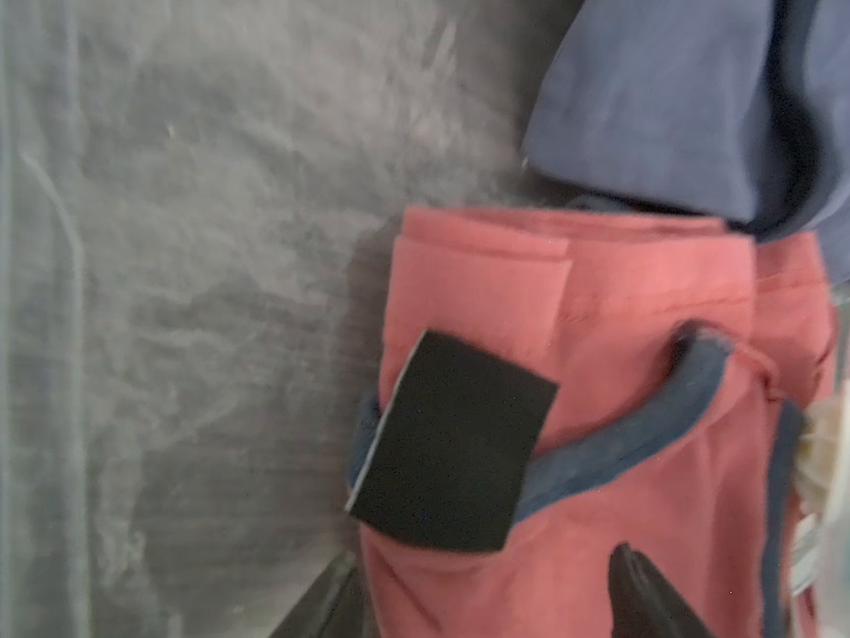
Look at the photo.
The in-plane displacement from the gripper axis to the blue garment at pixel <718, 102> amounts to 7.6 centimeters to the right and 8.4 centimeters up.
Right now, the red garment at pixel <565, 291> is 6.6 centimeters from the gripper tips.
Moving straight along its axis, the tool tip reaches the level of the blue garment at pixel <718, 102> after 9.2 centimeters.
